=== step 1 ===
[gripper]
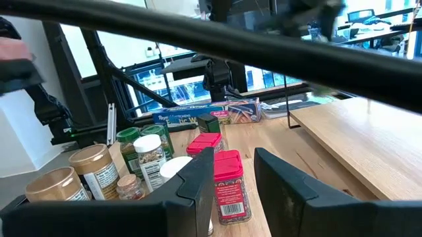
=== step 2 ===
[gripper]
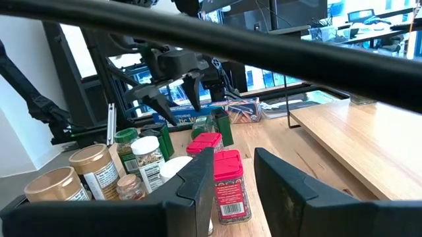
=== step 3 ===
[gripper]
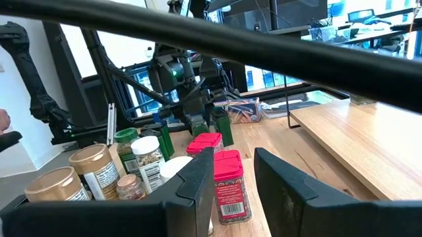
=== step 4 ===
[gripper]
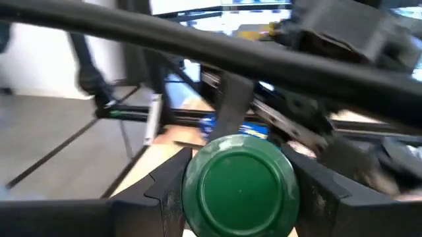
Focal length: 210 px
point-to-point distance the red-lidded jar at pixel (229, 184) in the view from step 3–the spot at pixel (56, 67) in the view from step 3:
105.9 in.
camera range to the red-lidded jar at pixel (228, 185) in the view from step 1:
10.7 in.
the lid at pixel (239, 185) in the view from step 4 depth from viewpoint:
3.1 in.
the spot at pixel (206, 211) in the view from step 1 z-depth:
3.1 in.
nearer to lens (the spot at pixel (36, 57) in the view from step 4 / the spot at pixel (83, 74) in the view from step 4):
The spot at pixel (83, 74) in the view from step 4.
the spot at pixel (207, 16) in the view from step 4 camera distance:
113.4 in.
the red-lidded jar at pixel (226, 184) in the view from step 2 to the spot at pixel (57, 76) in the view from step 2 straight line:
112.0 in.
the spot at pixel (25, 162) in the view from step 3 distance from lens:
100.0 in.
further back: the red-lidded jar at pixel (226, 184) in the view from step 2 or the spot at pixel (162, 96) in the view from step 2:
The spot at pixel (162, 96) in the view from step 2.
